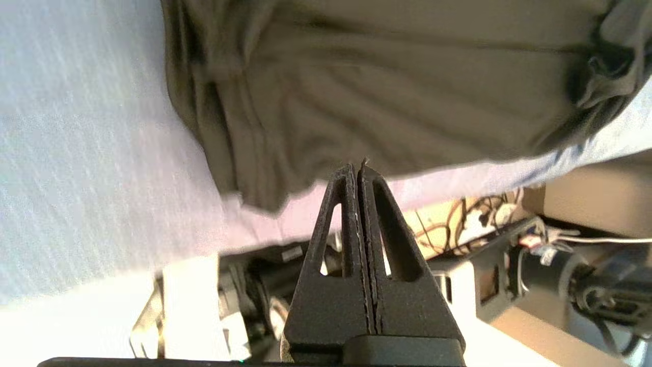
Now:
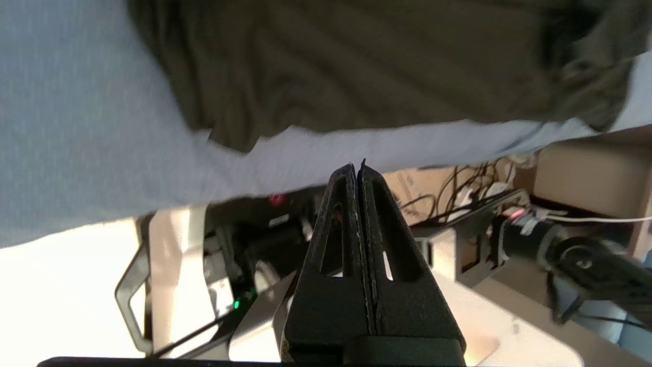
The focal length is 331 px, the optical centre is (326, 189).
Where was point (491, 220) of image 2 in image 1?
[508, 250]
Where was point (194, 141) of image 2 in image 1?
[226, 205]
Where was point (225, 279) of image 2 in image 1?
[238, 315]
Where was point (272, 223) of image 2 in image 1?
[285, 257]
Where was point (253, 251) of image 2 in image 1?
[265, 284]
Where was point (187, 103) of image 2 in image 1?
[222, 173]
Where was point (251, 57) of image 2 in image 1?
[283, 124]
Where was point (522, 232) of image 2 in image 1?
[542, 262]
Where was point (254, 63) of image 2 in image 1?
[286, 129]
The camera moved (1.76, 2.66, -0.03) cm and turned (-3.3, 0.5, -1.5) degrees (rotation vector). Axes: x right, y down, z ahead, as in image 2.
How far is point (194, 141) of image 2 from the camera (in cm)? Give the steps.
Same point in image 1: (226, 205)
Lens distortion: small
With the camera's turn undone = (226, 205) rotated by (3.3, -0.5, 1.5) degrees = (223, 183)
Shift in y = 183 - 141 = 42 px
Pixels from centre = 183 - 189 = -6 px
Depth = (focal length * move down - pixels from centre * move ahead) / shift = (331 * 2.66 - (-6) * (-0.03)) / 42 = (880.46 - 0.18) / 42 = 880.28 / 42 = 21.0 cm
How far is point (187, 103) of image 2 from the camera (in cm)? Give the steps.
Same point in image 1: (222, 173)
Lens distortion: small
With the camera's turn undone = (222, 173) rotated by (3.3, -0.5, 1.5) degrees = (219, 151)
Shift in y = 151 - 103 = 48 px
Pixels from centre = 151 - 189 = -38 px
Depth = (focal length * move down - pixels from centre * move ahead) / shift = (331 * 2.66 - (-38) * (-0.03)) / 48 = (880.46 - 1.14) / 48 = 879.32 / 48 = 18.3 cm
